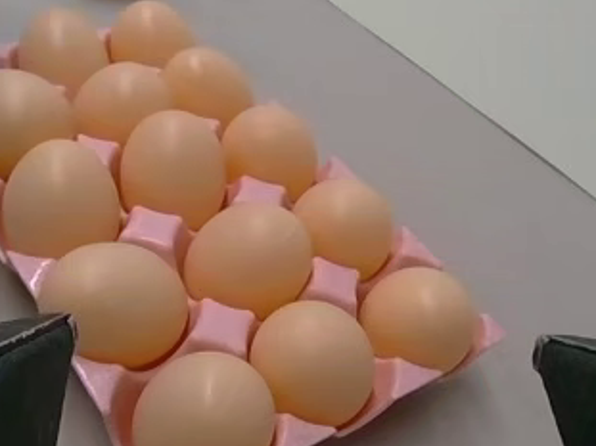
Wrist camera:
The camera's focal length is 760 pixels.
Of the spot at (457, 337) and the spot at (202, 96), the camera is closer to the spot at (457, 337).
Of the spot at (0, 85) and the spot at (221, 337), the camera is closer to the spot at (221, 337).
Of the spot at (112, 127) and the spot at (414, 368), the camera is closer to the spot at (414, 368).
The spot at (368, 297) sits 26 cm from the camera.
